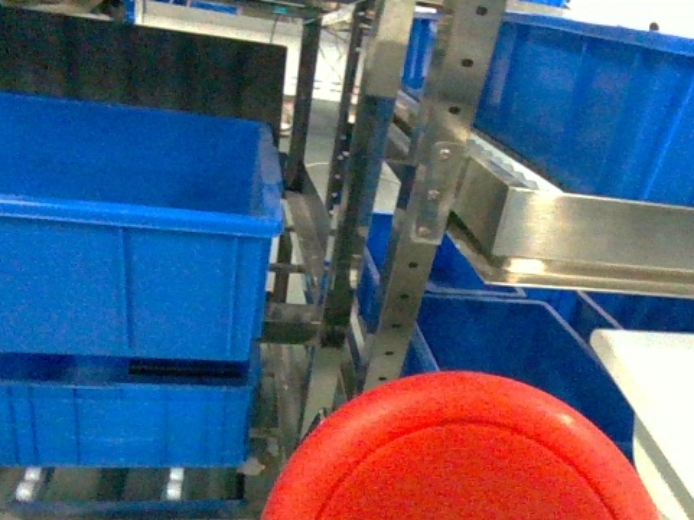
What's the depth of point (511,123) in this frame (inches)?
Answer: 31.8
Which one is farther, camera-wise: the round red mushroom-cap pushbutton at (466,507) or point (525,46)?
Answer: point (525,46)
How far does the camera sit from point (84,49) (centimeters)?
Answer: 75.2
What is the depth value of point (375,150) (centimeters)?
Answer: 62.4
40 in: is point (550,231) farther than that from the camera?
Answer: no
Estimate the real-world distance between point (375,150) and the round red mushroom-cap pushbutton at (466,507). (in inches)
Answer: 22.6
